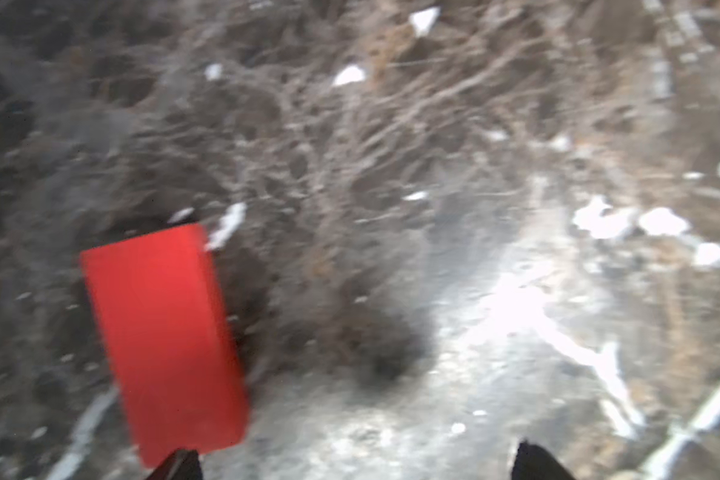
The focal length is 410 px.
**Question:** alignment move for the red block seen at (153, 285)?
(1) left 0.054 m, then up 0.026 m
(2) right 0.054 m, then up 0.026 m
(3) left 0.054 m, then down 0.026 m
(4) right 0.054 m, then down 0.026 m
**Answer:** (1) left 0.054 m, then up 0.026 m

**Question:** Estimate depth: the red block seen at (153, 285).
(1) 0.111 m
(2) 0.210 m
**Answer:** (1) 0.111 m

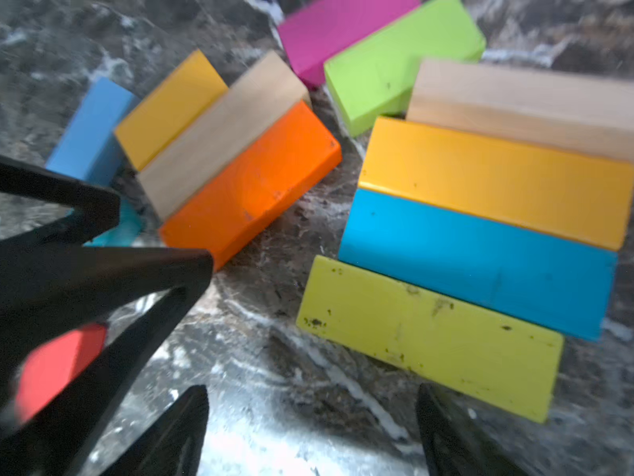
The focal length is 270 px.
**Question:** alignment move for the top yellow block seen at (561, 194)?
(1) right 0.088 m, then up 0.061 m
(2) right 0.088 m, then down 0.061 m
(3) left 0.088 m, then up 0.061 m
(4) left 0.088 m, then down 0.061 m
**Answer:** (1) right 0.088 m, then up 0.061 m

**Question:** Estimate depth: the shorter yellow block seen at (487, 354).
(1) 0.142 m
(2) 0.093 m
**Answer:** (2) 0.093 m

